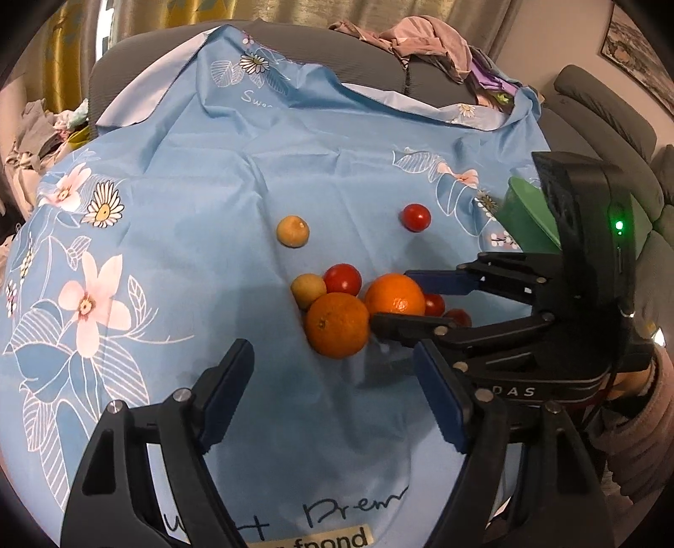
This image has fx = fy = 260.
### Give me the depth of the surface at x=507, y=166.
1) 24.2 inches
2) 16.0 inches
1

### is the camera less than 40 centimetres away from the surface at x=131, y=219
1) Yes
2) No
1

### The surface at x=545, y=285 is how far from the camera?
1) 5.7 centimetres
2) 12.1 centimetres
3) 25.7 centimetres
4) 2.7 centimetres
2

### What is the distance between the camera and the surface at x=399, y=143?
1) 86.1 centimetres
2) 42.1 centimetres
2

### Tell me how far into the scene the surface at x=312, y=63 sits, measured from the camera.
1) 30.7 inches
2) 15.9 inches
2

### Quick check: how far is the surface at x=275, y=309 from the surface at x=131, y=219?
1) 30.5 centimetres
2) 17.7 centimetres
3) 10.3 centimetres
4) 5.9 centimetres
2

